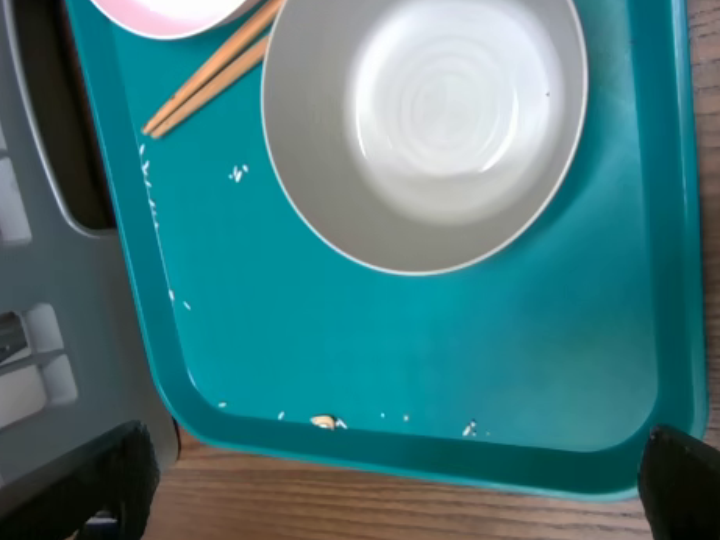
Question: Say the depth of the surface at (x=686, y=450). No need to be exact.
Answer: Approx. 3 inches

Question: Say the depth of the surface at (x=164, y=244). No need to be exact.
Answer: Approx. 13 inches

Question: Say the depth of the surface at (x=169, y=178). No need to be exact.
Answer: Approx. 12 inches

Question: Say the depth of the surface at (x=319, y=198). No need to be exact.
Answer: Approx. 9 inches

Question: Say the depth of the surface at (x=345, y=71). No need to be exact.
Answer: Approx. 9 inches

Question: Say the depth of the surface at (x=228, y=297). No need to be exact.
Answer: Approx. 12 inches

